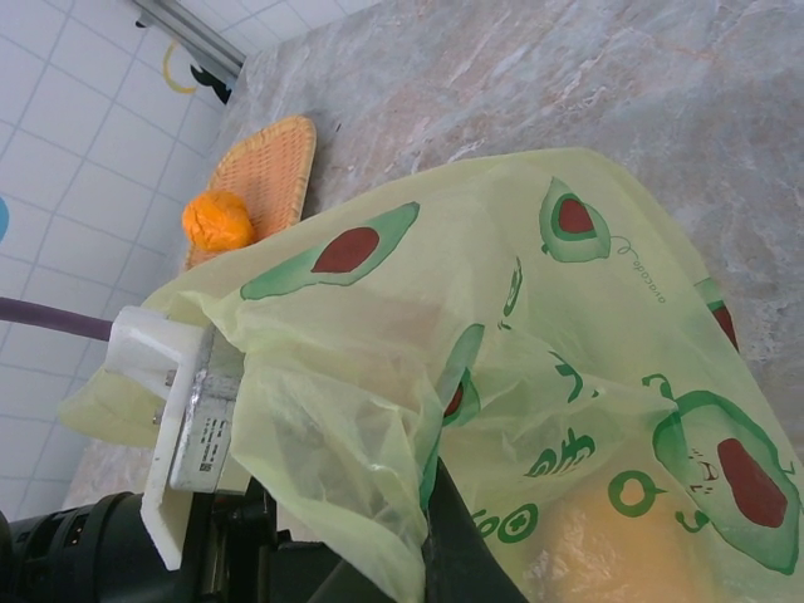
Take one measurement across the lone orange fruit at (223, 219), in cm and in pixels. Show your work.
True size ≈ 6.8 cm
Edge pixels: (185, 233), (246, 211)
Size in the image = √((246 - 185)² + (233 - 211)²) = 65 px
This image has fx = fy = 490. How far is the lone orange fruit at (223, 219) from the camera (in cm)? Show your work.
Depth = focal length · true size / size in the image = 490 · 6.8 / 65 = 51.3 cm
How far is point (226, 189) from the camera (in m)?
0.599
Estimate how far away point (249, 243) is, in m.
0.509
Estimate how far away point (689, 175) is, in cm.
26.8
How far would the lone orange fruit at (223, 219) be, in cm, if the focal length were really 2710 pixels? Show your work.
Depth = focal length · true size / size in the image = 2710 · 6.8 / 65 = 283.5 cm
